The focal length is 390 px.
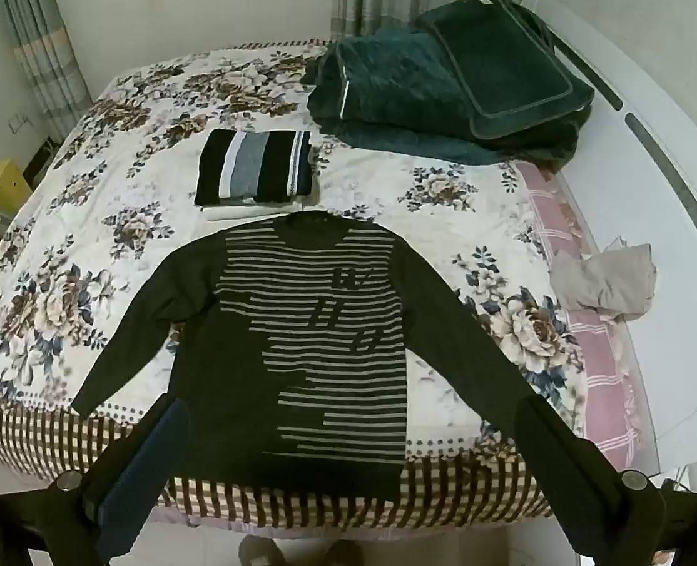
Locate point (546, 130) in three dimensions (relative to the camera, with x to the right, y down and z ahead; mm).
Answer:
(687, -534, 1198)

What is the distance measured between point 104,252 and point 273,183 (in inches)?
22.94

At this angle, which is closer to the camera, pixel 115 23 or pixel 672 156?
pixel 672 156

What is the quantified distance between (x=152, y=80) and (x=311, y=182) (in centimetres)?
123.0

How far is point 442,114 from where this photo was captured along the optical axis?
1.265 metres

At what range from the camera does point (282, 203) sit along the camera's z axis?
1148mm

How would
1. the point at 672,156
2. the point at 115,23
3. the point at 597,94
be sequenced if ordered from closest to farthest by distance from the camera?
1. the point at 672,156
2. the point at 597,94
3. the point at 115,23

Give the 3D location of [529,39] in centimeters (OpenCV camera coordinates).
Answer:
(66.0, -90.6, 116.6)

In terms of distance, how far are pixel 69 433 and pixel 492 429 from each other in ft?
3.453

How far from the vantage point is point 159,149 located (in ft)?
4.386

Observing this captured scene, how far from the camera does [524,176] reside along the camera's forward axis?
132.6 cm

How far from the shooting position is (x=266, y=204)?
1.146 m

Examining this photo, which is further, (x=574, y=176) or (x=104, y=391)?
(x=574, y=176)

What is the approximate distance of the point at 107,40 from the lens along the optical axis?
5.718 feet

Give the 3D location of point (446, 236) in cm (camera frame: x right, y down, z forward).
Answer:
(29.3, -13.9, 116.9)

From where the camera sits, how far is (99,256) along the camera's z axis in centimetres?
107.2

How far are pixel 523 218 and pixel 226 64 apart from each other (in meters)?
1.535

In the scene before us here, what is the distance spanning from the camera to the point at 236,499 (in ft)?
2.524

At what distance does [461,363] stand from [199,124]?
1.291 m

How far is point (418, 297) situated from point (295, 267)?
341 millimetres

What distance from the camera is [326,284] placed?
41.81 inches

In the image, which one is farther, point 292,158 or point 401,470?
point 292,158

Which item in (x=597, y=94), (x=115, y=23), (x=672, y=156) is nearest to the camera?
(x=672, y=156)
